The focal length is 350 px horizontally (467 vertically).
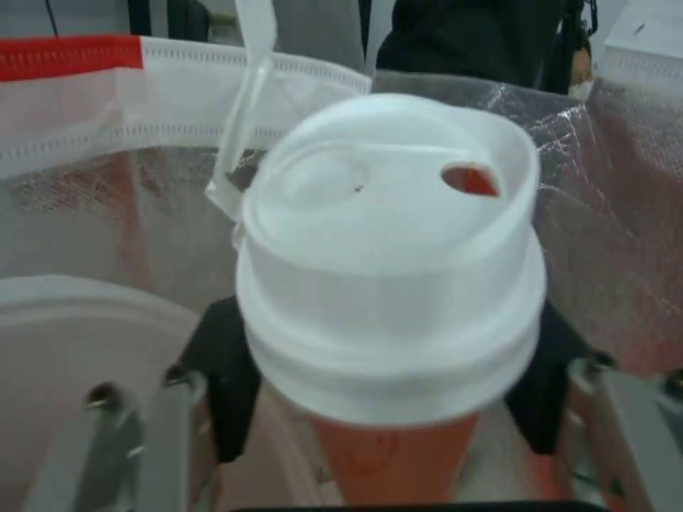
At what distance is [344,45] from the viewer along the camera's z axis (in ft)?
4.47

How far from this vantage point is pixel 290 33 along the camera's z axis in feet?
5.15

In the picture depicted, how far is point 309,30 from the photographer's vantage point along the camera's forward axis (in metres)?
1.47

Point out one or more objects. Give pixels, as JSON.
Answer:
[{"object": "red cup", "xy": [388, 456]}]
